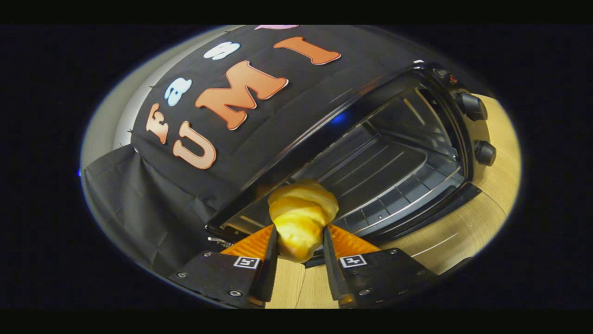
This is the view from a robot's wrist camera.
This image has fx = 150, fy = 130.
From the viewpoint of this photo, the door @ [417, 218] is 0.126 m away.
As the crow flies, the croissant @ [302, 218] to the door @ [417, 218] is 0.137 m.
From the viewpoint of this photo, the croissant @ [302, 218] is 0.130 m away.
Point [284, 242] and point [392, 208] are 0.138 m apart.
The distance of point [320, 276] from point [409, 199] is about 0.190 m.
